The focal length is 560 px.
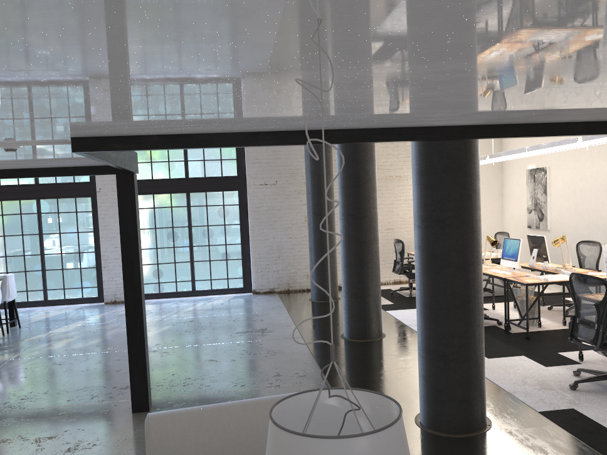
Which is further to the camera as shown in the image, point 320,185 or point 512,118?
point 320,185

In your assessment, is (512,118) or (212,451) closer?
(212,451)

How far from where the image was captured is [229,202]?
11.9 metres

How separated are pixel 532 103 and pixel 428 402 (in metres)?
2.62

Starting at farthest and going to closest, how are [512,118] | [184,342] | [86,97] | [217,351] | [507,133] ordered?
1. [184,342]
2. [217,351]
3. [507,133]
4. [512,118]
5. [86,97]

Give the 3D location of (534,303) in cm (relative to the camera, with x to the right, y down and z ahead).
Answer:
(302, 99, 726)

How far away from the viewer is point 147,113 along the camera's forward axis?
248cm

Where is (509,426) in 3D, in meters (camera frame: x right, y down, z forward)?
(1.64, 1.59, 4.41)

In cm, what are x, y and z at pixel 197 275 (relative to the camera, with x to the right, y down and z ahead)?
(-227, 102, 1181)

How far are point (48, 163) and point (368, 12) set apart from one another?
4005 mm

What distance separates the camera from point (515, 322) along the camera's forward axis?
26.3ft

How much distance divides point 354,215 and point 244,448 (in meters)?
4.75

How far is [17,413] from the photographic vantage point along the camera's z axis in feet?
17.0

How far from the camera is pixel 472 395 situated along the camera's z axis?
4.31m

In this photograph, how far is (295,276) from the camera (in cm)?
1177

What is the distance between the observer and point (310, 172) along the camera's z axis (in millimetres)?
10393

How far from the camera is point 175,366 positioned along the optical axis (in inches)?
258

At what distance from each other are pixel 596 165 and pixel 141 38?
935cm

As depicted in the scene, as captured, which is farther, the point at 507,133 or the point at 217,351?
the point at 217,351

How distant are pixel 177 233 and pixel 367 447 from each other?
35.7 ft

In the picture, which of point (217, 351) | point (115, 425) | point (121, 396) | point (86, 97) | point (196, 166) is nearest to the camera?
point (86, 97)

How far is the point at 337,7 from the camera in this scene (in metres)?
1.26

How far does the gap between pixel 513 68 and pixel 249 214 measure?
387 inches
